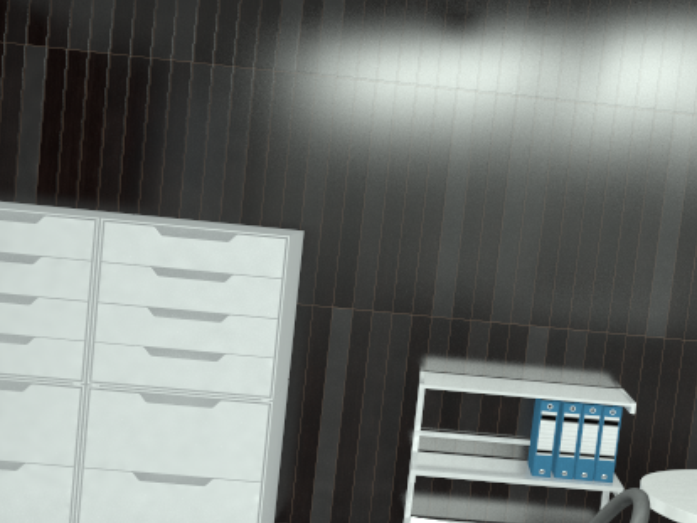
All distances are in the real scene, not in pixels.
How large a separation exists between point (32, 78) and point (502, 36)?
177 cm

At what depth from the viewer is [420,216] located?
5792 mm

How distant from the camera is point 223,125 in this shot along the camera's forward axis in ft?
19.1

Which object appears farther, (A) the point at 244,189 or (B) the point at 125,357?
(A) the point at 244,189

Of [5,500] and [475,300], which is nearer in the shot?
[5,500]

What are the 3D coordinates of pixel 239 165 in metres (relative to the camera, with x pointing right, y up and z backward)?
(-0.41, 0.36, -5.82)

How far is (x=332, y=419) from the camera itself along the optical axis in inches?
231

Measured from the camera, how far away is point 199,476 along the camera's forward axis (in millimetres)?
5312

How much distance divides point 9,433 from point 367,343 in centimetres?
137

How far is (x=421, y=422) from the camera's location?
5.85 meters

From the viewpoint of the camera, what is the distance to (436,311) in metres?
5.81

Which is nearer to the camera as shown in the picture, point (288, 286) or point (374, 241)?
point (288, 286)

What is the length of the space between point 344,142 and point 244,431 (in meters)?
1.22

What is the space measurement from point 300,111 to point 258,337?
39.4 inches

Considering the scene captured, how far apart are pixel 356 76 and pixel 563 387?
143cm

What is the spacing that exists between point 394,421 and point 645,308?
1080 millimetres

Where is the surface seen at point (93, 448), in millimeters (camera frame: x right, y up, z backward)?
(-881, -654, -5322)

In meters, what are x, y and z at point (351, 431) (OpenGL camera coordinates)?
(0.01, -0.67, -5.87)

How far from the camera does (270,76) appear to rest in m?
5.80

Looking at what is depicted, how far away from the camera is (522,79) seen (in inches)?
226

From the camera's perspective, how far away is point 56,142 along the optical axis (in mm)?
5852
